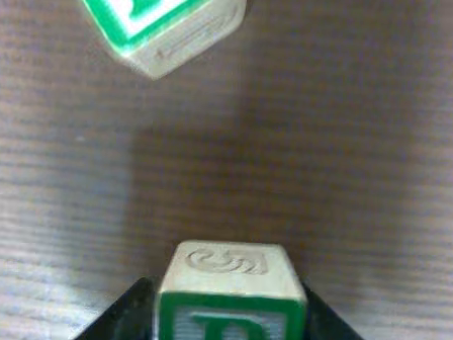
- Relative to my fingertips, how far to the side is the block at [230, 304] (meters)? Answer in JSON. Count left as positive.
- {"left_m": -0.004}
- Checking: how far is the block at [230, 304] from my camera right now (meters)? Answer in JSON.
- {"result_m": 0.066}
